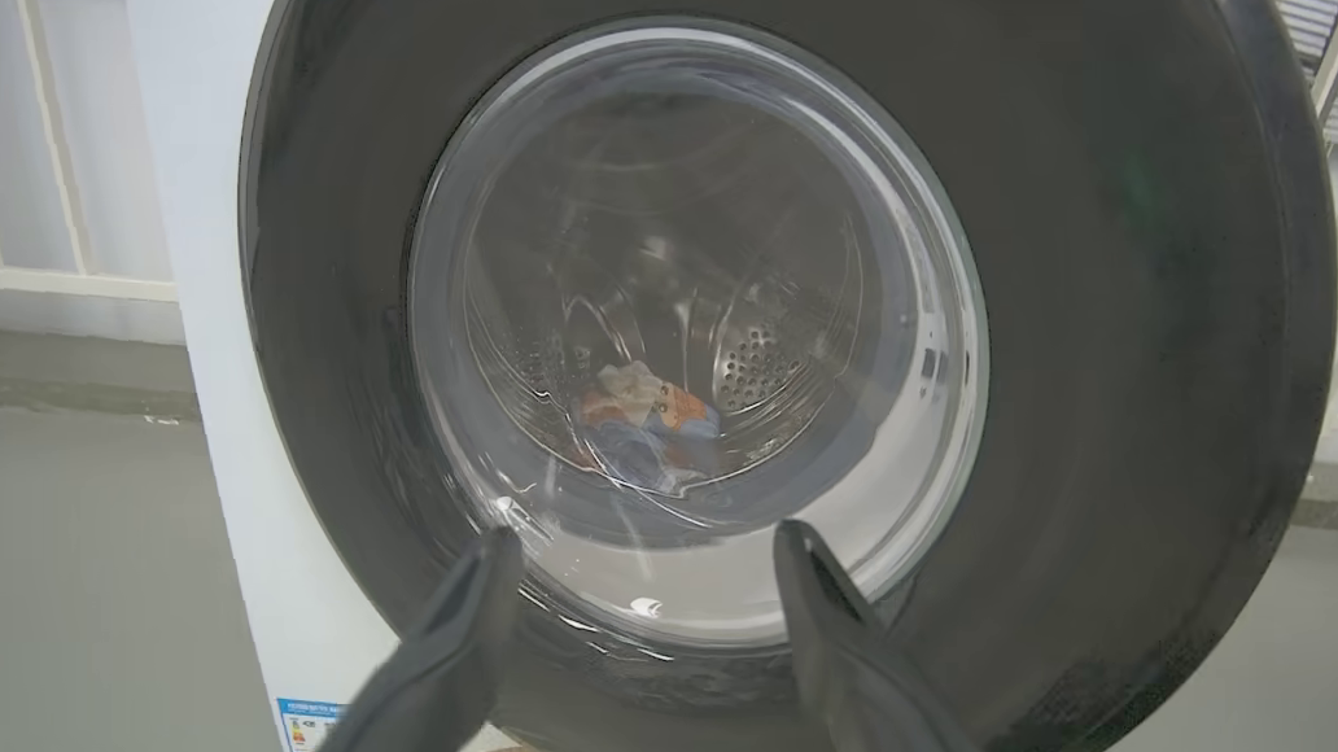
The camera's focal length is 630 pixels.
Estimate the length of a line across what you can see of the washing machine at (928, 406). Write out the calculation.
Physical span ≈ 52.3 cm
Edges: (201, 406), (1323, 406)
Span in the image = 1323 − 201 = 1122 px
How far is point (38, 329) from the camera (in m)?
1.089
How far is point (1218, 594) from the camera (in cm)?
19.7
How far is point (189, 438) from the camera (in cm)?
103.7
